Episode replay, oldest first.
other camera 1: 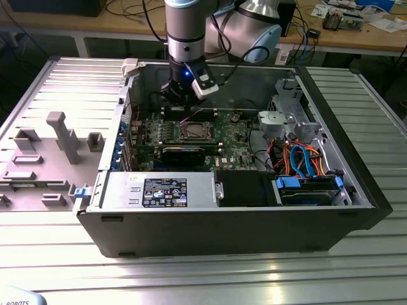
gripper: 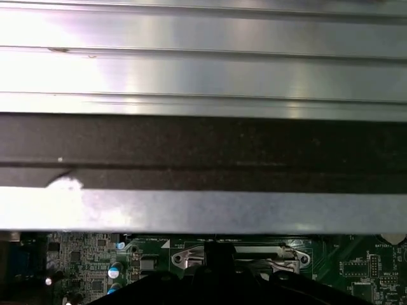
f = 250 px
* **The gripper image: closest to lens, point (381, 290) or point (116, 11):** point (381, 290)
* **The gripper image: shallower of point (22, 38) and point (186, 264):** point (186, 264)
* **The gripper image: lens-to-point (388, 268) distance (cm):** 19.0
